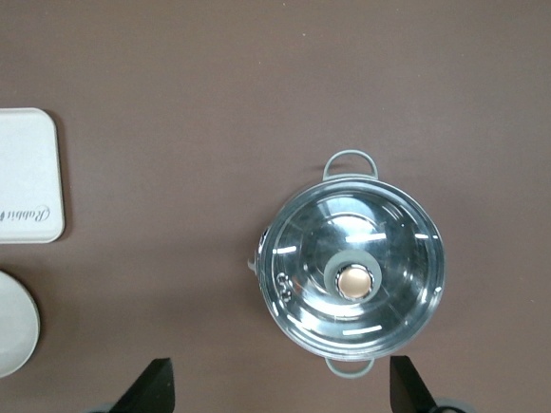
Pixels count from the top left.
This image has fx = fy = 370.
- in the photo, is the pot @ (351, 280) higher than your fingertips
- Yes.
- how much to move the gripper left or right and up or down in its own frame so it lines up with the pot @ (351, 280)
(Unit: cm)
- Go 6.6 centimeters to the right and 2.9 centimeters down.
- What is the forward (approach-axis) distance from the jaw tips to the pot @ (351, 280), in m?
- About 0.257 meters along the axis.
